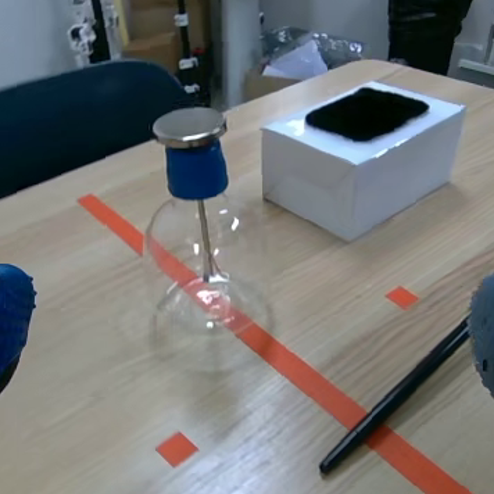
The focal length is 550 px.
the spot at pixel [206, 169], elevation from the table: 12.9 cm
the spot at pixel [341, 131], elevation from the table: 8.1 cm
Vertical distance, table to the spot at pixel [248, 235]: 7.6 cm
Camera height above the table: 29.2 cm
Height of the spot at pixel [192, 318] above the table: 1.8 cm
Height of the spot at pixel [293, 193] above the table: 2.1 cm
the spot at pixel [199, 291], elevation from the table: 4.7 cm
